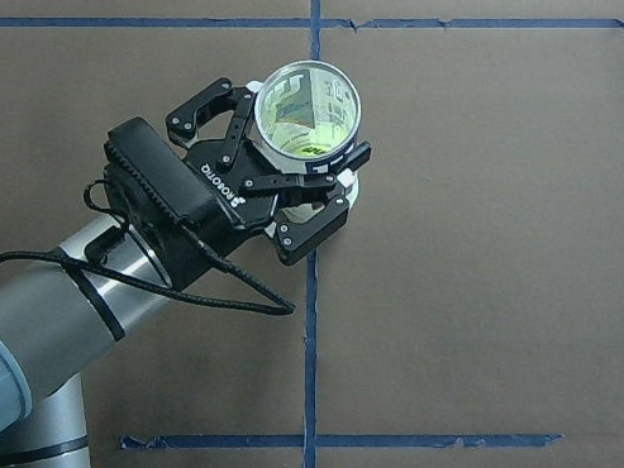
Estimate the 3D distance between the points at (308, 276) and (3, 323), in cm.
31.8
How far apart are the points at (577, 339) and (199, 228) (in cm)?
41.7
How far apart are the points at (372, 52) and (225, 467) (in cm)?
41.0
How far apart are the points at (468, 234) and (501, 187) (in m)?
0.057
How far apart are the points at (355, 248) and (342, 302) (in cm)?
5.3
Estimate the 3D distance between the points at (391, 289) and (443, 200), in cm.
9.8
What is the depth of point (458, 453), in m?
0.755
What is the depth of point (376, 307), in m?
0.798
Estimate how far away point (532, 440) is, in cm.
75.9
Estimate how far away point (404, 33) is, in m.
0.893
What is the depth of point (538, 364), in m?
0.784
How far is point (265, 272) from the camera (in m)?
0.811
